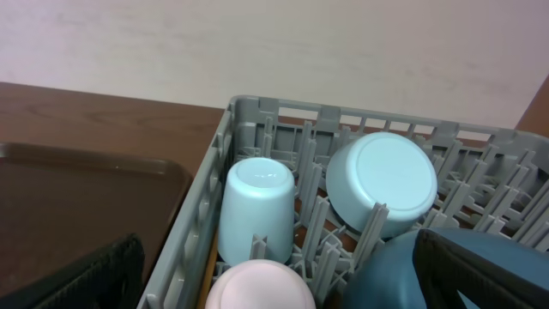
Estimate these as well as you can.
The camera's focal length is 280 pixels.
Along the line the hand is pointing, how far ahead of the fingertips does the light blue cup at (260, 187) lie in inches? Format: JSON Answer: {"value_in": 4.6}
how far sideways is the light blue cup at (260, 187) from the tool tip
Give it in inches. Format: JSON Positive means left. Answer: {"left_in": 0.4}
